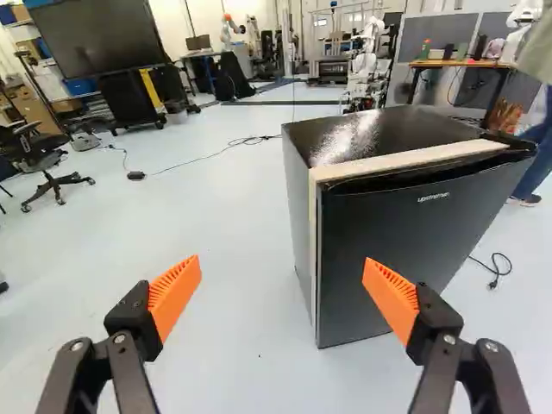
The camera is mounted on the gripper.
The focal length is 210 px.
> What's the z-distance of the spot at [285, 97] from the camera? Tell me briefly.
4.86 meters or so.
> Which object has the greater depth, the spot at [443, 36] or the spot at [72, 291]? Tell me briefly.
The spot at [443, 36].
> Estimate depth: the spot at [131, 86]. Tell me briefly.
Roughly 3.50 meters.
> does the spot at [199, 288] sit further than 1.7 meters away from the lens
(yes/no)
no
